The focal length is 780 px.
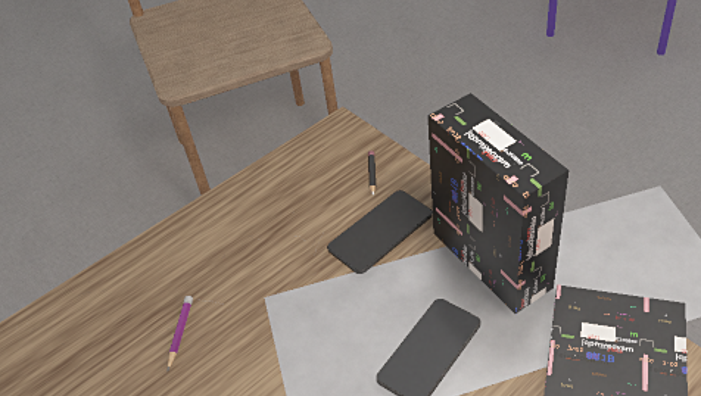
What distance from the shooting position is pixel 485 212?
929 mm

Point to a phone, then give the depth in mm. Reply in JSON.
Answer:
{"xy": [427, 352], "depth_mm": 960}

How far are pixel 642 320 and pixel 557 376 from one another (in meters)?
0.138

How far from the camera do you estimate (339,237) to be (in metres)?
1.104

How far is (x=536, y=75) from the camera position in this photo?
2509mm

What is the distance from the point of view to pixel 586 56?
100.47 inches

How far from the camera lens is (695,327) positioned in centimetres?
180.2

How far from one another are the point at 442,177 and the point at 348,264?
18.7cm

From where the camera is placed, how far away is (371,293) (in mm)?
1042

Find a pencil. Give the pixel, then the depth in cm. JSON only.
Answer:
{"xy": [178, 330], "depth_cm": 102.6}

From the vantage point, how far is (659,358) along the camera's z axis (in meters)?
0.906

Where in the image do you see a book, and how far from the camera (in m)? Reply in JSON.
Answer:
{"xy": [620, 379], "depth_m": 0.894}

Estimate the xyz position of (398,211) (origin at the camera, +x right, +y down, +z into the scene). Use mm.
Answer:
(70, 19, 1126)

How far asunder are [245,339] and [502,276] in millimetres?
338

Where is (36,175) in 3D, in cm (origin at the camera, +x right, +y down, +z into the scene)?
(-92.7, -6.6, 242.6)

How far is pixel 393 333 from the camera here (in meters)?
0.995
